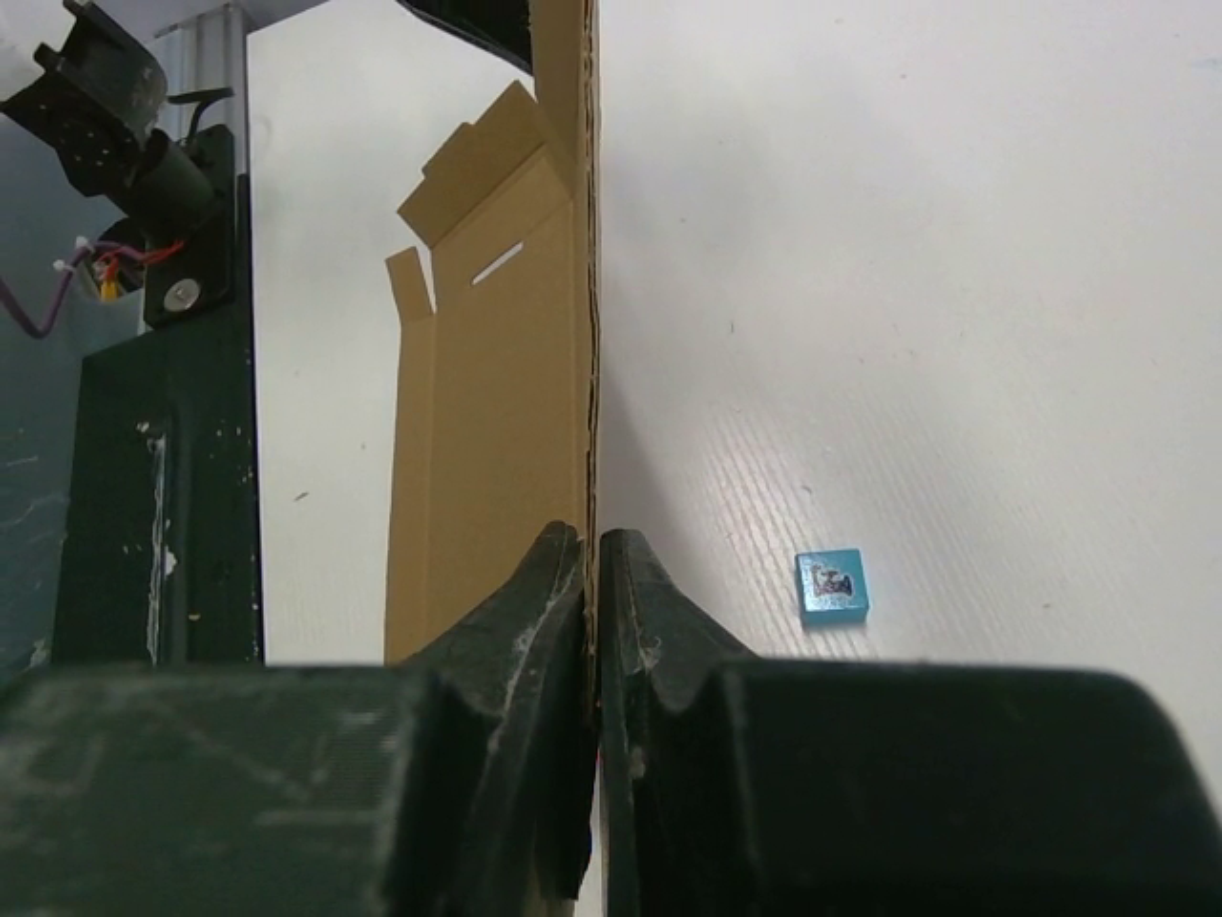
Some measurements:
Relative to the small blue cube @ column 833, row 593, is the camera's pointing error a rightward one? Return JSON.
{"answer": "no"}
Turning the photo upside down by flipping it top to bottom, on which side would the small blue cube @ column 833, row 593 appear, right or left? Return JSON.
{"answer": "right"}
